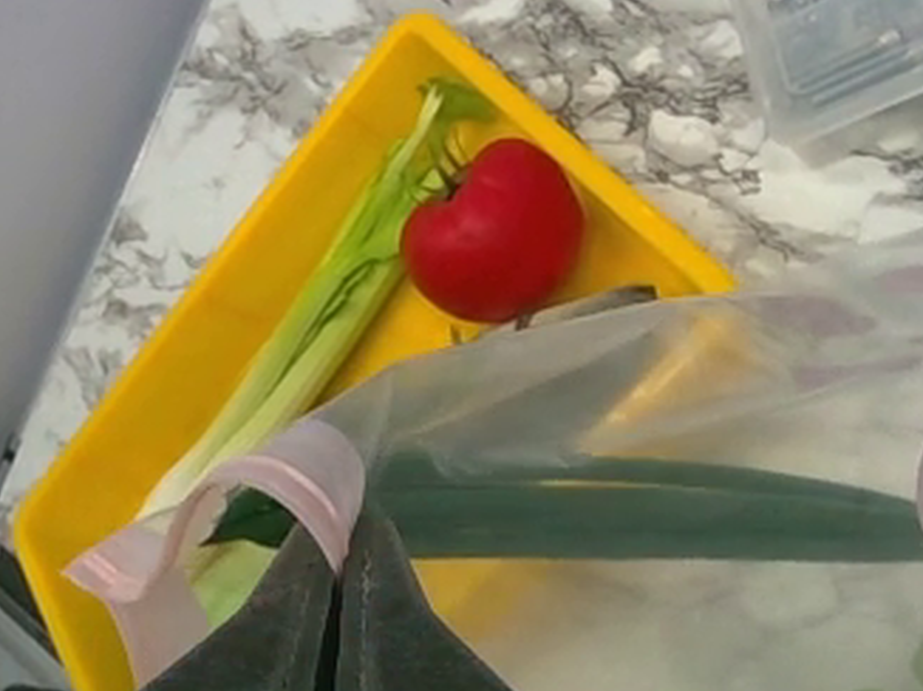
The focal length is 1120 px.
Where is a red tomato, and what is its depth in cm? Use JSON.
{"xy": [491, 247], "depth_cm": 47.2}
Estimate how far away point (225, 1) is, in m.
0.741
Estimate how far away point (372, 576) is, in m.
0.118
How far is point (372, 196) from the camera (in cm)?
57.3
